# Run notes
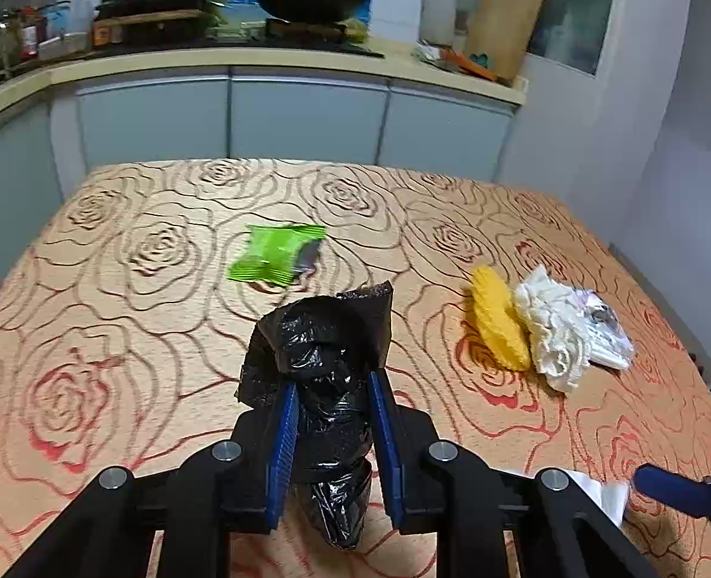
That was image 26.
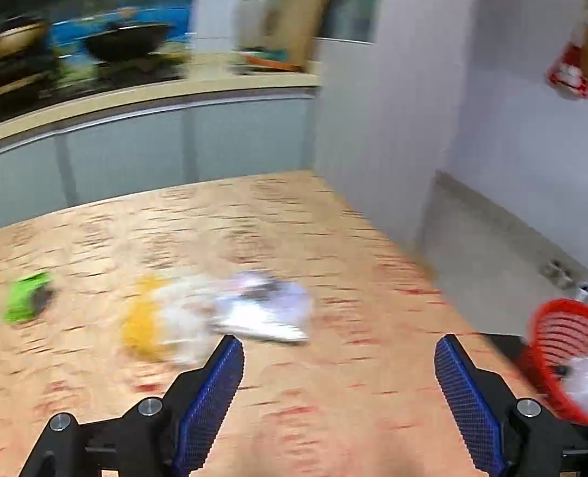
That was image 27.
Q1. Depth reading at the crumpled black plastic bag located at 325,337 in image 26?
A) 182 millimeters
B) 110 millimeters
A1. B)

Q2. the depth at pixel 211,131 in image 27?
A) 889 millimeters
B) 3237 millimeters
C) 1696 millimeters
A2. A)

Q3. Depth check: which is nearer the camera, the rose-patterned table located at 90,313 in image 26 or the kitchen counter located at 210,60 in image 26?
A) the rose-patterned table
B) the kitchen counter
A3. A)

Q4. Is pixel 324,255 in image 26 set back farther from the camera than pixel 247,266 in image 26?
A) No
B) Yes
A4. B)

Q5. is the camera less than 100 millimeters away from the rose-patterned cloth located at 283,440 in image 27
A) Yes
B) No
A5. B)

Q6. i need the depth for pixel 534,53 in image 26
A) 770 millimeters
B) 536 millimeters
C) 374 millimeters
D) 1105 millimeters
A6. A)

